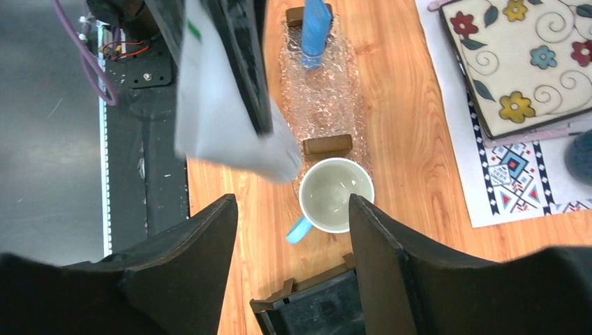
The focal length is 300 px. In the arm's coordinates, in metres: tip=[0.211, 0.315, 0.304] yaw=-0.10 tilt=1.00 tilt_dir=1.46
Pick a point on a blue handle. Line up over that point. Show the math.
Blue handle: pixel (299, 229)
Going straight down, the gripper lands at: (291, 203)
Offset right in the image ≈ 0.011 m
Offset up in the image ≈ -0.030 m
Image right, in the arm's axes = (cos(yaw), sin(yaw)) = (cos(-0.10), sin(-0.10)) = (0.995, -0.100)
Image up, in the arm's axes = (-sin(yaw), cos(yaw)) = (0.100, 0.995)
Move = offset right * image right + offset up * image up = 0.011 * (0.995, -0.100) + (-0.030) * (0.100, 0.995) = (0.008, -0.031) m
New position = tip + move = (0.211, 0.315) + (0.008, -0.031) = (0.219, 0.284) m
Length of the move = sqrt(0.008^2 + (-0.031)^2) = 0.032 m
Already lined up (within 0.02 m)? 0.032 >= 0.02, so no
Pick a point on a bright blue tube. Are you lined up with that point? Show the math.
Bright blue tube: pixel (315, 28)
Going straight down, the gripper lands at: (291, 203)
Offset right in the image ≈ 0.031 m
Offset up in the image ≈ 0.189 m
Image right, in the arm's axes = (cos(yaw), sin(yaw)) = (cos(-0.10), sin(-0.10)) = (0.995, -0.100)
Image up, in the arm's axes = (-sin(yaw), cos(yaw)) = (0.100, 0.995)
Move = offset right * image right + offset up * image up = 0.031 * (0.995, -0.100) + 0.189 * (0.100, 0.995) = (0.050, 0.185) m
New position = tip + move = (0.211, 0.315) + (0.050, 0.185) = (0.261, 0.500) m
Length of the move = sqrt(0.050^2 + 0.185^2) = 0.192 m
Lined up (within 0.02 m)? 0.192 >= 0.02, so no
